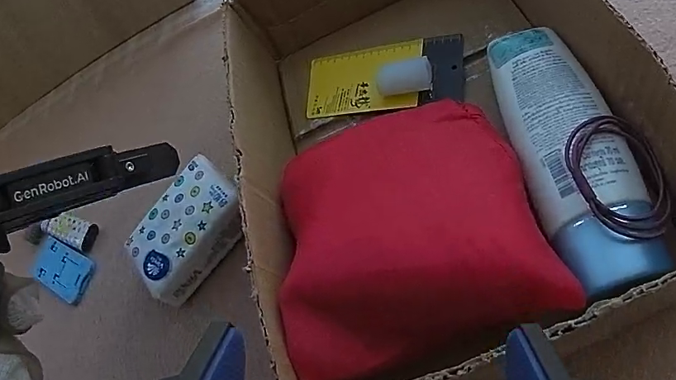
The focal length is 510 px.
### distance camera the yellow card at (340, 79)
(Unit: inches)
12.0 inches

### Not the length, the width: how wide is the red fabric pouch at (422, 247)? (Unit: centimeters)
9.4 centimeters

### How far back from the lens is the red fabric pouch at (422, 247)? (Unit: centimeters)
17.3 centimeters

